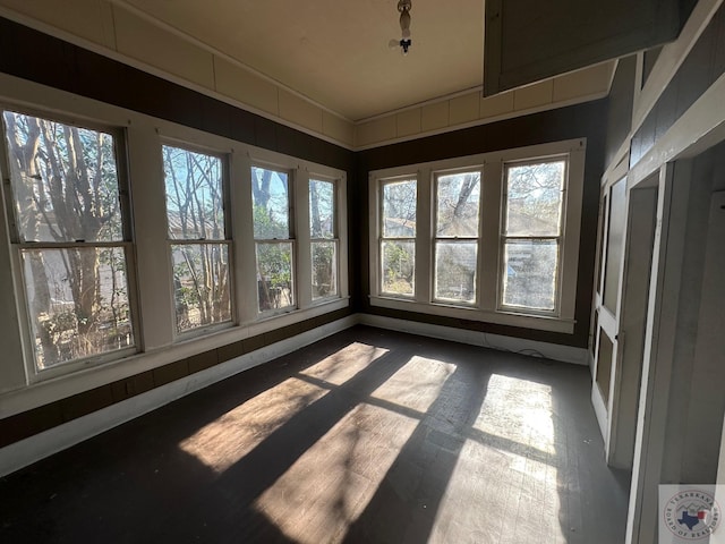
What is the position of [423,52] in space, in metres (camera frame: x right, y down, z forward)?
(0.60, -2.16, 2.93)

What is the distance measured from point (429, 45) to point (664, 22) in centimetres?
219

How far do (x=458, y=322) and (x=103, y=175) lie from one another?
405cm

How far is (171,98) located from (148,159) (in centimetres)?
61

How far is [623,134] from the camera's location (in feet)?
6.95

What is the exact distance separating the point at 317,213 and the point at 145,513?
11.4ft

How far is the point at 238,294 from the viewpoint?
10.5ft

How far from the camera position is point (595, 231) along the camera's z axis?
3.17m

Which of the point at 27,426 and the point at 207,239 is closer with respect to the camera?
the point at 27,426

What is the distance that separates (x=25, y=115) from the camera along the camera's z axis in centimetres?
191

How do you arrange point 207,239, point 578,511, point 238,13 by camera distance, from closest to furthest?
point 578,511 < point 238,13 < point 207,239

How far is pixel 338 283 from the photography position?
185 inches

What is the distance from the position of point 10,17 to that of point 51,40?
0.58 feet

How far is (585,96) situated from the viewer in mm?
3064

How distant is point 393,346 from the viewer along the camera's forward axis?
13.2 feet

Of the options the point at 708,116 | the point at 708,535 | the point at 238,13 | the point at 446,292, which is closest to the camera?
the point at 708,116

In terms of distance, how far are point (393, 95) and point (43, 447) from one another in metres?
4.68

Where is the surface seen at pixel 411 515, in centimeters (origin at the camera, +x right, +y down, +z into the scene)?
(26, 128, 156)

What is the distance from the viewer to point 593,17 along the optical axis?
1191 mm

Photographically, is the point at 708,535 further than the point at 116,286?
No

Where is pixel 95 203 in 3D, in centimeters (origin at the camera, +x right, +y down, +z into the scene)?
(-200, -51, 223)

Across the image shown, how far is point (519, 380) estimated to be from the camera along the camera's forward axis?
3.01 metres

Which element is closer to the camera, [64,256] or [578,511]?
[578,511]
